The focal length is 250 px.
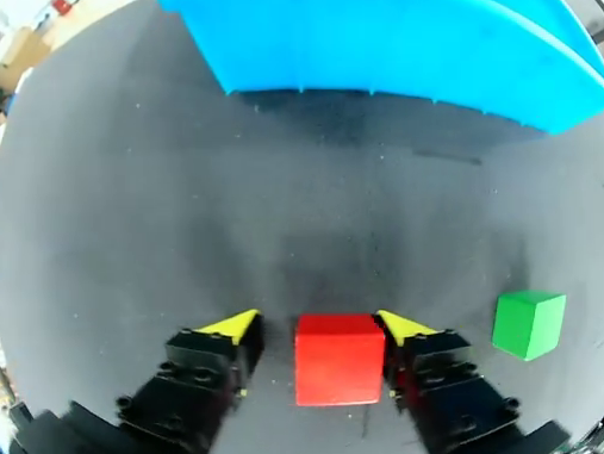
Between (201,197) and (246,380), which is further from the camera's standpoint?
(201,197)

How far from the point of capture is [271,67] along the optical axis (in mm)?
92

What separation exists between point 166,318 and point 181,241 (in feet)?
0.128

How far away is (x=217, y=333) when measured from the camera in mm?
84

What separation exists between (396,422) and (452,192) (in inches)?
4.85

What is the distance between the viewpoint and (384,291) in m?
0.101

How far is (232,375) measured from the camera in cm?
7.3

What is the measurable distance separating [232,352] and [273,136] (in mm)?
89

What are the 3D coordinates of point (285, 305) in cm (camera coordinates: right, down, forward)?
(-0.7, 3.3, 10.3)

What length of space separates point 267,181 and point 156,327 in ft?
0.294

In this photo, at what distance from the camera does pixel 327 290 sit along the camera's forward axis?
102 mm

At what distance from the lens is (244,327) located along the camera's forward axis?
8.9 centimetres

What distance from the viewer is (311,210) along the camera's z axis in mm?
104

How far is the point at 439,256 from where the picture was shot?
10.2cm

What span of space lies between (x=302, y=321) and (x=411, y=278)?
5.1 centimetres

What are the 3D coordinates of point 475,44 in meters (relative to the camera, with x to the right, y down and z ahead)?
(0.064, -0.068, 0.058)

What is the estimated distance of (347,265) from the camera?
10.3 centimetres

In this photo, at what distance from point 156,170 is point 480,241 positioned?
164 mm

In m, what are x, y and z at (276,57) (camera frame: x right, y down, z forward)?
(-0.011, -0.069, 0.086)

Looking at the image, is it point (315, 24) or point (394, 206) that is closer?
point (315, 24)
